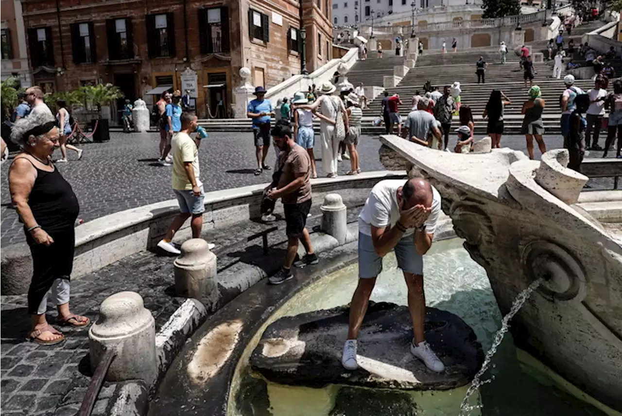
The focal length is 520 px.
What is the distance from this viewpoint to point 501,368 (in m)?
3.54

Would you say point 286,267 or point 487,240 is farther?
point 286,267

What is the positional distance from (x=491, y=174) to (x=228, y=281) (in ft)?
7.63

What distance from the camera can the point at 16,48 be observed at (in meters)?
32.6

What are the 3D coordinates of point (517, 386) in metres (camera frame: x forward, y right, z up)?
(3.34, 1.33, -1.14)

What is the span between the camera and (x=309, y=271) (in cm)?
508

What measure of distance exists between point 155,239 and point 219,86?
22.5m

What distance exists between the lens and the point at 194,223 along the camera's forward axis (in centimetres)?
518

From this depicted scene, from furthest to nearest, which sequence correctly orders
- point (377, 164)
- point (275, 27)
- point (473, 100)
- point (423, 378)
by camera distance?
point (275, 27)
point (473, 100)
point (377, 164)
point (423, 378)

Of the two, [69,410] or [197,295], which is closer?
[69,410]

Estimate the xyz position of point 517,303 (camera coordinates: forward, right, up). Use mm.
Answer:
(3354, 1331, -616)

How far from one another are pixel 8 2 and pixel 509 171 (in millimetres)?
37102

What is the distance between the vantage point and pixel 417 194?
2.67 m

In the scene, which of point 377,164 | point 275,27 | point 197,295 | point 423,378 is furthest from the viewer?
point 275,27

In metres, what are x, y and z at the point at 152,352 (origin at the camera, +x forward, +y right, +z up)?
(3.05, -0.93, -0.84)

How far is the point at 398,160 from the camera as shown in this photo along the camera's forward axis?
3.96 meters

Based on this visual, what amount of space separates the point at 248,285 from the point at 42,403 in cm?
209

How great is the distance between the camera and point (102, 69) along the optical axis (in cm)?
2922

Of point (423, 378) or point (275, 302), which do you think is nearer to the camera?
point (423, 378)

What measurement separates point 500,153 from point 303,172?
167 centimetres

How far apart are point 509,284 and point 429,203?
120 cm

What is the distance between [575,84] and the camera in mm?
21734

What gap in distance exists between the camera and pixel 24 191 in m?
3.16
